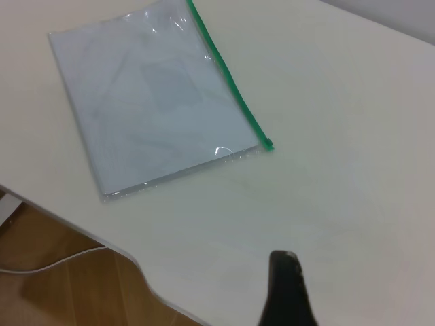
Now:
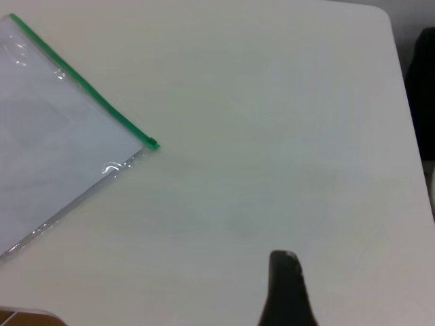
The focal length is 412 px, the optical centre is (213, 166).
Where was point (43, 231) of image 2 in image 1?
[150, 186]
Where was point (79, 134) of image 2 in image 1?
[206, 114]
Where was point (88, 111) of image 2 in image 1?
[220, 96]
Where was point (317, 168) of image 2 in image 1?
[424, 226]
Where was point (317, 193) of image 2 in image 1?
[416, 249]
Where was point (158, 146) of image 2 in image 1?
[272, 148]
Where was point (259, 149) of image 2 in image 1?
[370, 186]
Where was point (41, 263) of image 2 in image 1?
[139, 213]
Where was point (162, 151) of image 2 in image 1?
[274, 155]
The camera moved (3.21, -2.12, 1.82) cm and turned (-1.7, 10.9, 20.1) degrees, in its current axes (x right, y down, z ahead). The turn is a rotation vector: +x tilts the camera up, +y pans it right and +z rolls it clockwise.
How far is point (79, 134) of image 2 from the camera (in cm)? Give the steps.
Match in image 1: (206, 114)
Lens distortion: small
Corrected for the turn = (206, 114) rotated by (1.7, -10.9, -20.1) degrees = (107, 120)
Disparity in x = 107 − 79 = 28 px
Pixels from centre = 107 − 213 = -106 px
Depth = (focal length × move right − pixels from centre × move ahead) / disparity = (412 × 3.21 − (-106) × 1.82) / 28 = (1322.52 − (-192.92)) / 28 = 1515.44 / 28 = 54.1 cm
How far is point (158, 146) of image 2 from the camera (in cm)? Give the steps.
Match in image 1: (272, 148)
Lens distortion: small
Corrected for the turn = (272, 148) rotated by (1.7, -10.9, -20.1) degrees = (183, 131)
Disparity in x = 183 − 158 = 25 px
Pixels from centre = 183 − 213 = -30 px
Depth = (focal length × move right − pixels from centre × move ahead) / disparity = (412 × 3.21 − (-30) × 1.82) / 25 = (1322.52 − (-54.6)) / 25 = 1377.12 / 25 = 55.1 cm
